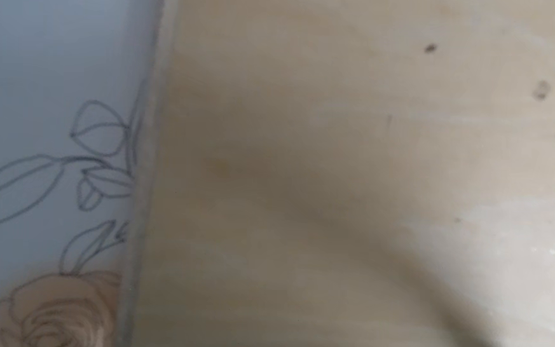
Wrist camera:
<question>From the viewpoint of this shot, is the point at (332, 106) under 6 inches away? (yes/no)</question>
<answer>yes</answer>
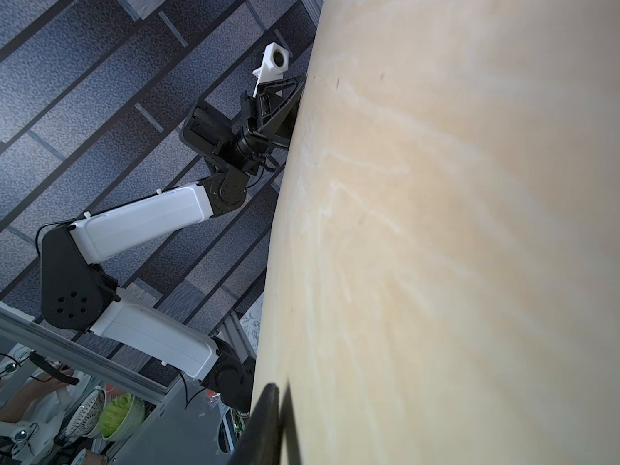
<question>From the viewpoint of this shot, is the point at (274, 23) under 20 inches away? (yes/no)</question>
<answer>no</answer>
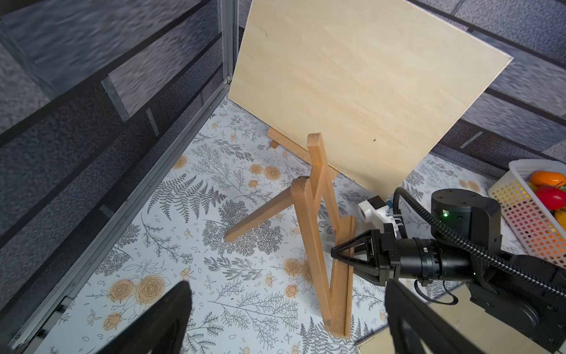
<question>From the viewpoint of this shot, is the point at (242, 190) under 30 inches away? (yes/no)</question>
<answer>yes</answer>
